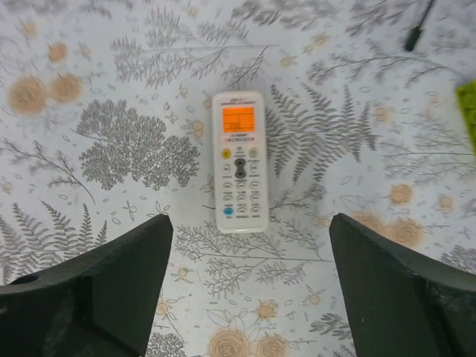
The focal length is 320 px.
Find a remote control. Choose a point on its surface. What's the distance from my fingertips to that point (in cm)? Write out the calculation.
Where the fingertips would meet: pixel (250, 221), depth ≈ 14.9 cm
Remote control: pixel (241, 189), depth ≈ 29.6 cm
Forward = object depth - fingertip depth = 29.6 - 14.9 = 14.7 cm
Right of the fingertips ≈ -0.9 cm
Down from the fingertips ≈ -1.2 cm
Distance = √(forward² + right² + down²) = √(14.7² + (-0.9)² + (-1.2)²) = 14.8 cm
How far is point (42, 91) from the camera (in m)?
0.325
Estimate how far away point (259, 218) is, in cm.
29.5
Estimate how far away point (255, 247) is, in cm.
31.6
